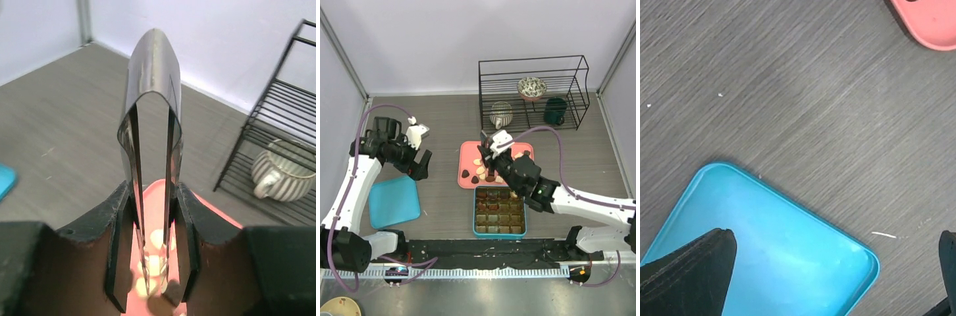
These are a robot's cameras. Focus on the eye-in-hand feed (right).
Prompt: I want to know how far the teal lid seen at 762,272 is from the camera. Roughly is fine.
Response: Maybe 33 cm.

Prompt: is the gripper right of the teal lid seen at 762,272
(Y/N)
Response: Y

